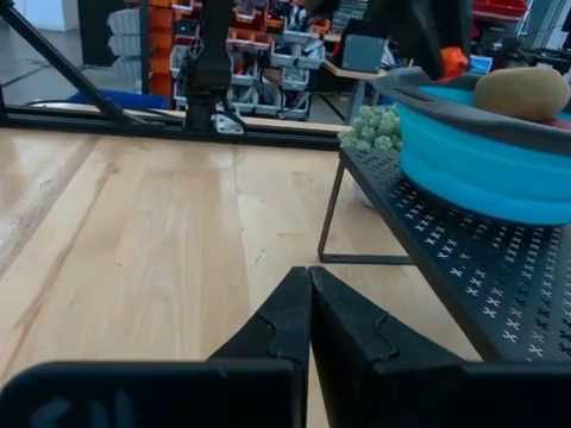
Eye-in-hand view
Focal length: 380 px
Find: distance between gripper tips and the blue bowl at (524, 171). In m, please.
0.200
